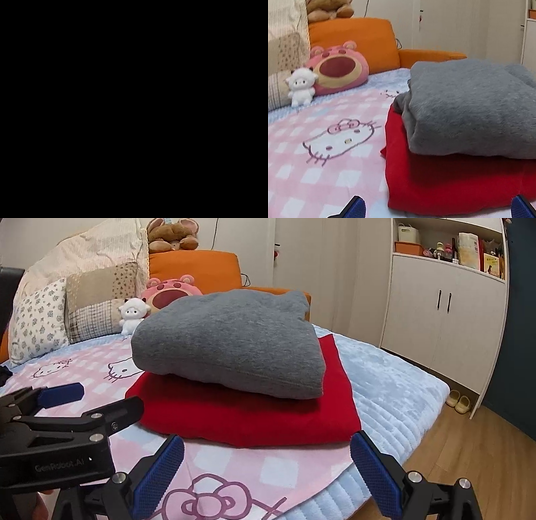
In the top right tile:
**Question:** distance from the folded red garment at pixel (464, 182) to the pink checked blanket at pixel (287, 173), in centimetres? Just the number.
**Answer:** 28.9

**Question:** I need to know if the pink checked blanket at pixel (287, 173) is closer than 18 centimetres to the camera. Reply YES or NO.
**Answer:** NO

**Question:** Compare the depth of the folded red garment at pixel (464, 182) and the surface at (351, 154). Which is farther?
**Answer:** surface at (351, 154)

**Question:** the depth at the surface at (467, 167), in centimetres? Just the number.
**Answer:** 19.0

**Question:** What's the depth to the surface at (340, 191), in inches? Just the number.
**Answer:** 8.7

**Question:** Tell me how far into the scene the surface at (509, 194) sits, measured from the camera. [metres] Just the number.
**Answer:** 0.166

